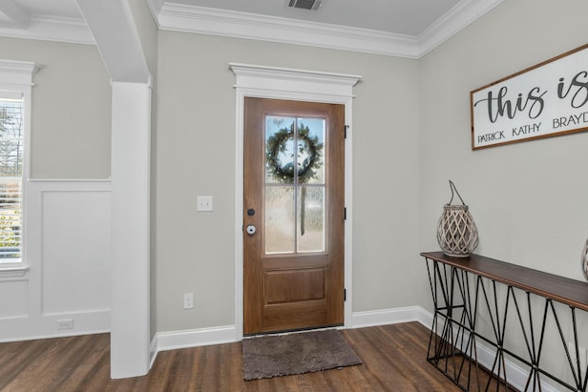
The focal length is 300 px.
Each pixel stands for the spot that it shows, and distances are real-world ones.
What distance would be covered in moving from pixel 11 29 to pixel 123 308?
2521 millimetres

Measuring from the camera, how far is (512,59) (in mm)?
1991

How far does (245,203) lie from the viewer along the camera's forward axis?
259cm

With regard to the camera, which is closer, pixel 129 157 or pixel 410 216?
pixel 129 157

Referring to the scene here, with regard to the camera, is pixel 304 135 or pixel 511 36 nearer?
pixel 511 36

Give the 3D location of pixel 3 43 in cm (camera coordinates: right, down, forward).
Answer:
(-243, -128, 254)

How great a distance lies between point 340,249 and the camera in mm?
2793

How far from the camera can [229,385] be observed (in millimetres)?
1969

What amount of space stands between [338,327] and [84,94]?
306 cm

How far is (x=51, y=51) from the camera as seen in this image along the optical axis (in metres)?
2.61

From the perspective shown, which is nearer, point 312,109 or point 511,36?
point 511,36

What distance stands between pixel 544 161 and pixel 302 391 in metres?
2.02

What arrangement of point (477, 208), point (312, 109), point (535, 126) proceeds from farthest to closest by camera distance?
point (312, 109) → point (477, 208) → point (535, 126)

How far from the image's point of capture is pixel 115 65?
1872 millimetres

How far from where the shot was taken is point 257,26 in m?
2.56

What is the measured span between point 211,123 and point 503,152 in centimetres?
217

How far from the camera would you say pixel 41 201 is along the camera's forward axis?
8.53 feet

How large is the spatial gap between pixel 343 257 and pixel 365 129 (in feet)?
3.95

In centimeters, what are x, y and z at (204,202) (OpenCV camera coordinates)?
(-74, 5, 251)

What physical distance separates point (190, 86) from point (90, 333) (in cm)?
230

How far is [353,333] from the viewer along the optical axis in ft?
8.86

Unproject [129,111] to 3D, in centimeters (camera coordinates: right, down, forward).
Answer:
(-110, -57, 202)

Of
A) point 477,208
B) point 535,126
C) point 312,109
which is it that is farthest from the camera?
point 312,109
